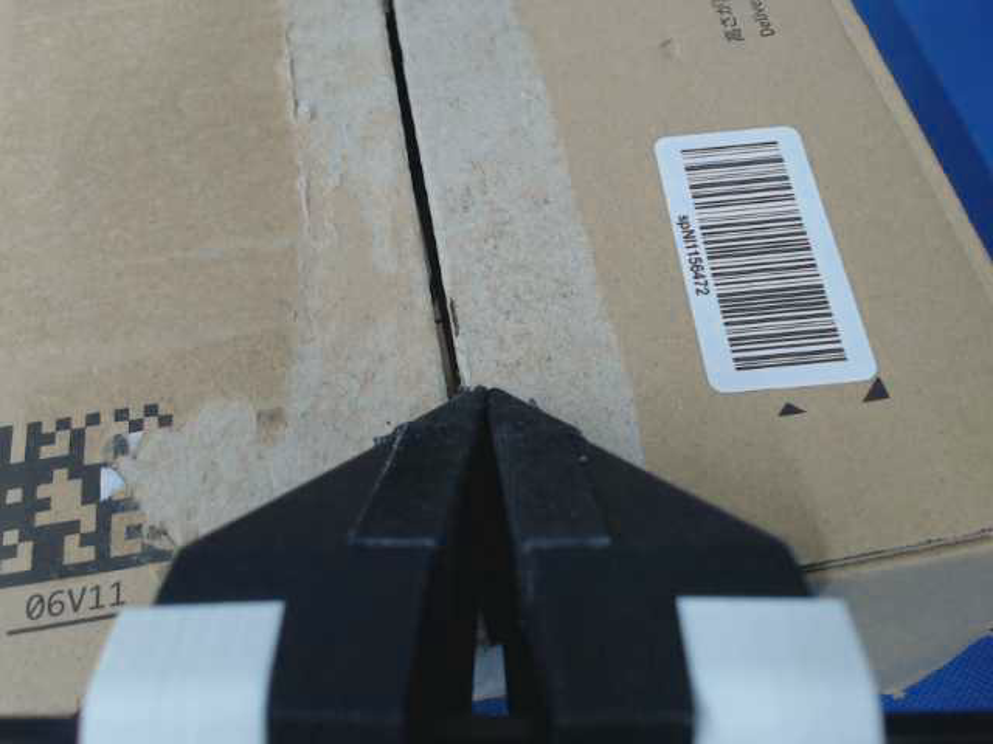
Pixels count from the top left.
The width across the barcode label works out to 2.8 cm.
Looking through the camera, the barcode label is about 17.2 cm away.
